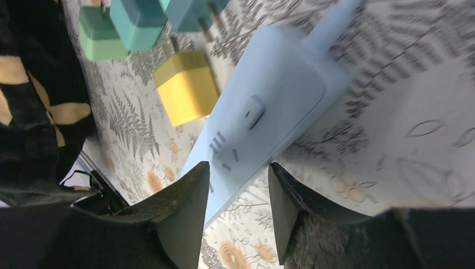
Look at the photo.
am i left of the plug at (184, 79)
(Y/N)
N.
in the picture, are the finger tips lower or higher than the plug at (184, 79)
Lower.
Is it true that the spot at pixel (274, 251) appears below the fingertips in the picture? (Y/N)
Y.
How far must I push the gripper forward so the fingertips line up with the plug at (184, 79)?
1.9 inches.
